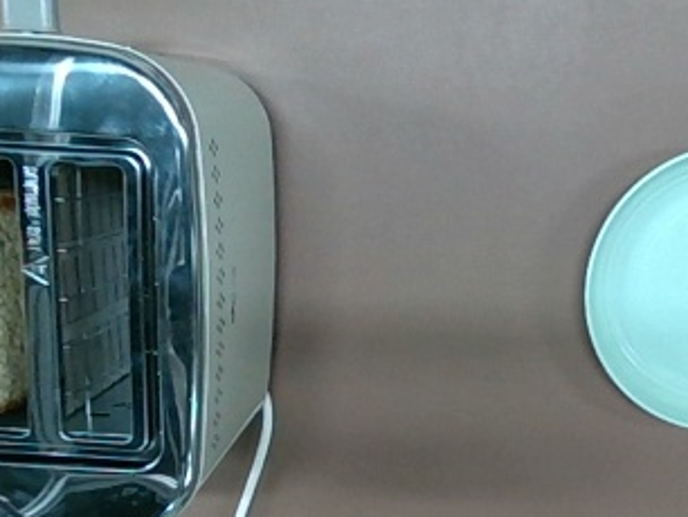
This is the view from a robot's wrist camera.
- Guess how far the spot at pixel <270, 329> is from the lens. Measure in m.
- About 0.614 meters.
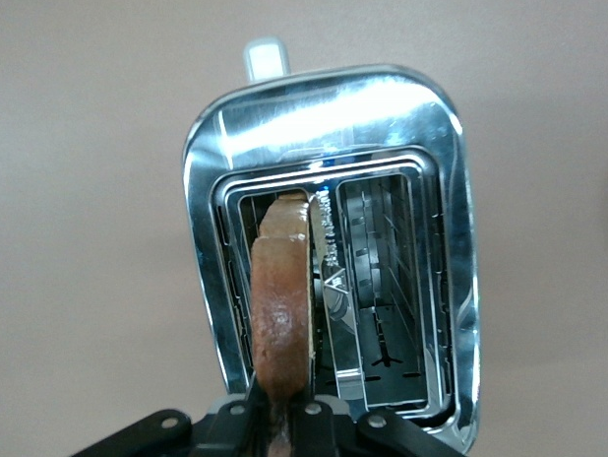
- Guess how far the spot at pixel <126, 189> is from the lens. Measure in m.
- About 0.392 meters.
